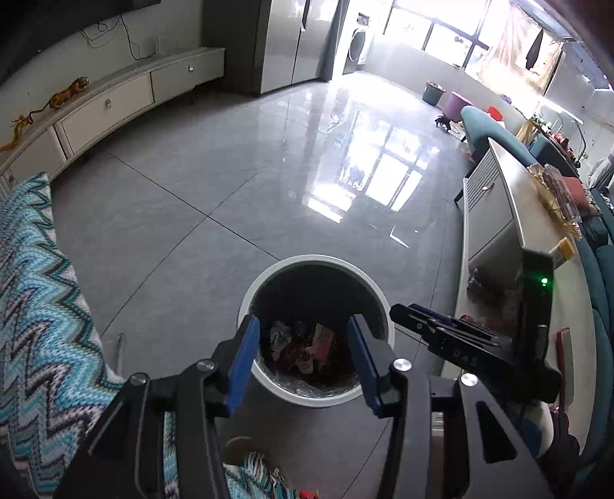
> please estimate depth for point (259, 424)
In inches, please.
17.5 in.
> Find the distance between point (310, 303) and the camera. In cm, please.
47.0 cm.
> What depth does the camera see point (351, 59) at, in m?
1.916 m.
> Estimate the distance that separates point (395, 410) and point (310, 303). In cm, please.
40.8 cm.
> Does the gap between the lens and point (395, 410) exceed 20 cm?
Nope.
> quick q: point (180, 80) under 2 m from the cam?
Yep.
